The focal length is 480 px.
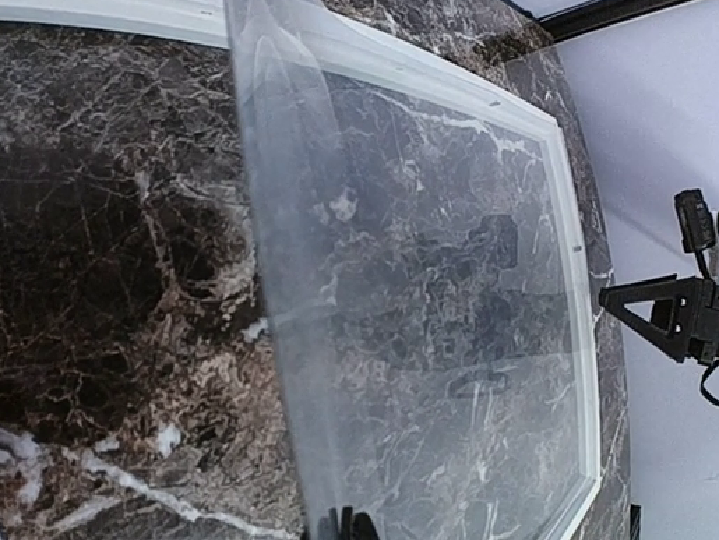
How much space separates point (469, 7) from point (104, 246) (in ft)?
1.062

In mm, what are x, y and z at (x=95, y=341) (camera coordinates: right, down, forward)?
(-68, 18, 110)

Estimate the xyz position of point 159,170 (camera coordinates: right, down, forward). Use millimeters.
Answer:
(-58, -29, 131)

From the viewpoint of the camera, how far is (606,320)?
1.571 feet

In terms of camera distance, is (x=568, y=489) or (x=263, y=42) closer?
(x=263, y=42)

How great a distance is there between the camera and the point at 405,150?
22.6cm

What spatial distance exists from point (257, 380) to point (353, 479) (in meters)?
0.057

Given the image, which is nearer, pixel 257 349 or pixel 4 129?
pixel 4 129

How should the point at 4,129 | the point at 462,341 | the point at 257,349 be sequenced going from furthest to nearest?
the point at 462,341
the point at 257,349
the point at 4,129

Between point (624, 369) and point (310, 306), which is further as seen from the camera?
point (624, 369)

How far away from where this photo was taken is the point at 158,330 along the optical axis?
0.124 m

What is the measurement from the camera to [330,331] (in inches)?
6.62

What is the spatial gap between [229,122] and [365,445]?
0.127m

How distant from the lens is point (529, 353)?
0.990 ft

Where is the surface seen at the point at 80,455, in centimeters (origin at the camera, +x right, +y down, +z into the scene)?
(-7.1, 4.8, 10.1)

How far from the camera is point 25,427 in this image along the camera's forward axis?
0.303 ft

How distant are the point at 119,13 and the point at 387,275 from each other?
0.142 meters

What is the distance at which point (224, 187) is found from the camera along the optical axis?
0.147 m

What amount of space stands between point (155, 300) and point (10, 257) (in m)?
0.043

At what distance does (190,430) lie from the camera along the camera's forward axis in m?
0.127

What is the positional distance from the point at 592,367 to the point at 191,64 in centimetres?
38.0

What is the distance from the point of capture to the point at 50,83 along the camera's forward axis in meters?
0.106

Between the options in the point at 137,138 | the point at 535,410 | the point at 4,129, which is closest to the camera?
the point at 4,129
